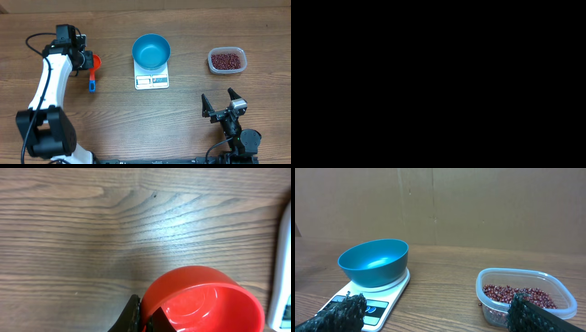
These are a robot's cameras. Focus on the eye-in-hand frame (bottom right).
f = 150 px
The point at [543, 308] and the empty blue bowl at [373, 261] sit about 43 cm from each other.
The white scale at [393, 288] and the cardboard wall at [477, 205] sit about 41 cm from each other.
The dark red beans at [503, 293] and the point at [388, 287] sit about 26 cm from each other.
The point at [317, 309] and the point at [372, 286] sit about 14 cm from each other.
The point at [304, 313] and the point at [549, 256] sit about 74 cm from each other.
Between the cardboard wall at [477, 205] and the white scale at [393, 288], the lens is nearest to the white scale.
The estimated depth of the point at [307, 248] from the camera is 68 cm.
Between the empty blue bowl at [373, 261] and the dark red beans at [503, 293], the greater distance from the camera belongs to the empty blue bowl.
